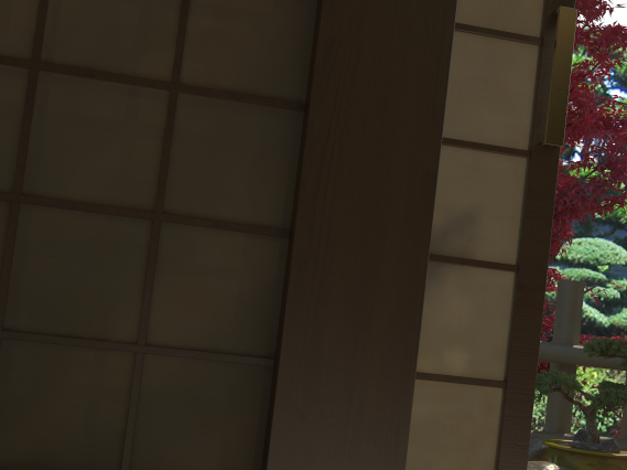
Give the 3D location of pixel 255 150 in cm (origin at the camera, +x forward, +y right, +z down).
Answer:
(191, -11, -16)

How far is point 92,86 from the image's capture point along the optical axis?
1.88 m

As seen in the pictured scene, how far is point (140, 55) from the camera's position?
1899 mm

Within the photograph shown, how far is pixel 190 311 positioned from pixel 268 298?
0.15 metres

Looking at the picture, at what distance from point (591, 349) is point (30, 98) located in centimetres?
300

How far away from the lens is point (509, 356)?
6.73ft

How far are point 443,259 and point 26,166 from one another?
84cm

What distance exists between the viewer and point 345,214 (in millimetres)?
1833

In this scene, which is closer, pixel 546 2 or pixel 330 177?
pixel 330 177

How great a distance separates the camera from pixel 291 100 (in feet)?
6.33

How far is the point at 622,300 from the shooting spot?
27.8ft

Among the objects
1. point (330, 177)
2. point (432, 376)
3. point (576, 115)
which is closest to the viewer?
point (330, 177)

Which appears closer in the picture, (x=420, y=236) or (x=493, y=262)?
(x=420, y=236)

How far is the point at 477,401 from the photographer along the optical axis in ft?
6.71

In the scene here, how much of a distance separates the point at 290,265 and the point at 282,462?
36 centimetres

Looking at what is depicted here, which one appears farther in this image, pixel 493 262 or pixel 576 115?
pixel 576 115

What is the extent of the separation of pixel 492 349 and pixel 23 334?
94 cm

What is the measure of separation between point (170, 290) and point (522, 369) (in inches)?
29.9

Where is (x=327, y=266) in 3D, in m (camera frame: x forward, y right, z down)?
(1.82, 0.03, 0.06)

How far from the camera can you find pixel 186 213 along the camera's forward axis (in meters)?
1.89

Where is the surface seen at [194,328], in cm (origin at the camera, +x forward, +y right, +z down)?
(187, -22, 18)

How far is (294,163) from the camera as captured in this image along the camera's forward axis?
1.92 metres

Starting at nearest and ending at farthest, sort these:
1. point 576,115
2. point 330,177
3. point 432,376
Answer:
point 330,177 < point 432,376 < point 576,115
